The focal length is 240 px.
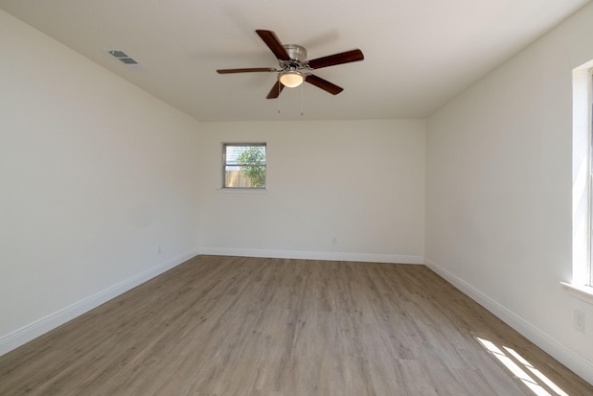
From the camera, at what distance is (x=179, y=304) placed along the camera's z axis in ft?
8.42

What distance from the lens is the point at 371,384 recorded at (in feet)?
5.04

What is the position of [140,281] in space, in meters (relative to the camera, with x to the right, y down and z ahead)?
(-2.03, 1.08, 3.10)

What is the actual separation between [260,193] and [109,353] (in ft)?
10.0

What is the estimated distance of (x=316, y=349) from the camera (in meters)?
1.86

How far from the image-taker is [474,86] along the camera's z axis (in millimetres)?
2793

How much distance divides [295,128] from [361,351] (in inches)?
140

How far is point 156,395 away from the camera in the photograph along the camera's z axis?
4.65ft

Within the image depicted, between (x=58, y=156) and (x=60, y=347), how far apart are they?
1.56m

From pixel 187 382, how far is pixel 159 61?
8.97ft

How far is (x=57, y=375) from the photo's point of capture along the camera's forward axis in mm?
1563

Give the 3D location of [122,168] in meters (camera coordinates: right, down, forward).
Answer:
(-2.05, -0.35, 2.81)

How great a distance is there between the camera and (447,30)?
1840 mm

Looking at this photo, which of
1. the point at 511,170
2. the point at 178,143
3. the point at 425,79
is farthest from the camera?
the point at 178,143

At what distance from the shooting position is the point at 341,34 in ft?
6.23

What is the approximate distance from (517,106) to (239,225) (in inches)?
162

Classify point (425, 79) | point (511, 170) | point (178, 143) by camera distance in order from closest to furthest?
1. point (511, 170)
2. point (425, 79)
3. point (178, 143)

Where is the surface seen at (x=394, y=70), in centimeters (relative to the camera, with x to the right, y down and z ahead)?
(101, -132, 248)

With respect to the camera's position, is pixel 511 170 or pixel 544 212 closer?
pixel 544 212

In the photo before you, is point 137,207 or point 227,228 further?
point 227,228

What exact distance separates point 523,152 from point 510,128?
296mm

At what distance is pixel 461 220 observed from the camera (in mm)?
3072

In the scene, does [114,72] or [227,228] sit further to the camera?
[227,228]
